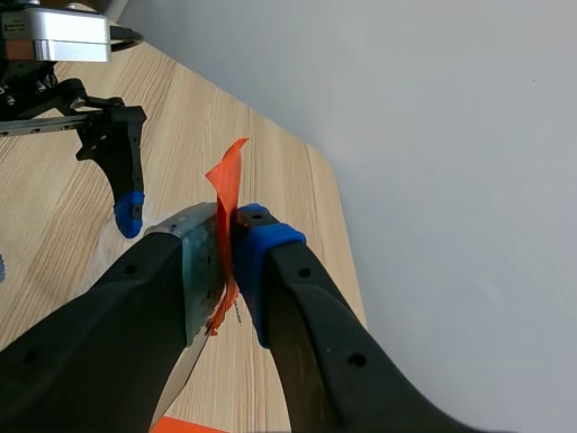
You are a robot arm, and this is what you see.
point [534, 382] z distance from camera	960 mm
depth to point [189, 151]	684 mm
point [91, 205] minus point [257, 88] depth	-508 mm
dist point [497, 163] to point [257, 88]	533 mm
